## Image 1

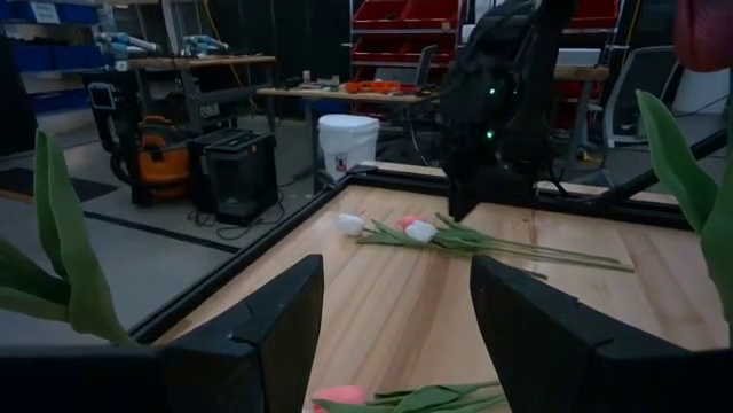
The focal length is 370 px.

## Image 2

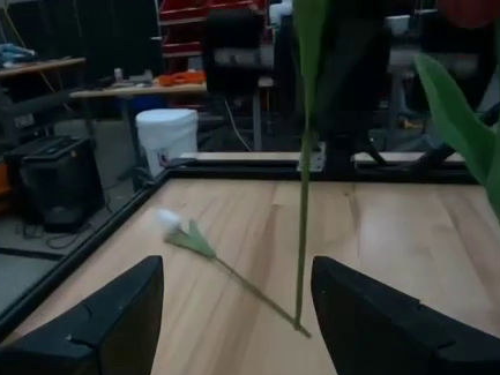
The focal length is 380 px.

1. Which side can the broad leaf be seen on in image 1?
right
